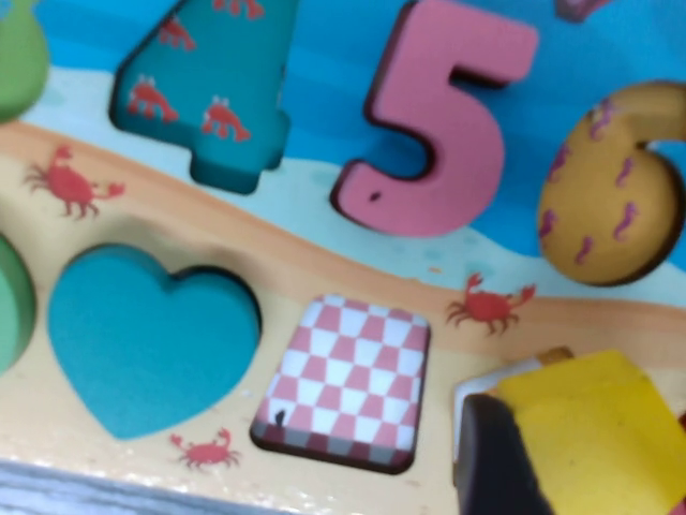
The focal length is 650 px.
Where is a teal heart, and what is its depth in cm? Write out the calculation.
Position in the image: (139, 338)
Opposite edges: (70, 379), (231, 276)
Size in the image = sqrt((231 - 70)^2 + (379 - 276)^2) = 191 px
True size ≈ 2.8 cm
Depth = focal length * true size / size in the image = 650 * 2.8 / 191 = 9.5 cm
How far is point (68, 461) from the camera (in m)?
0.106
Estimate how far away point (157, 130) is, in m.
0.096
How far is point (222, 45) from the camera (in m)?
0.094
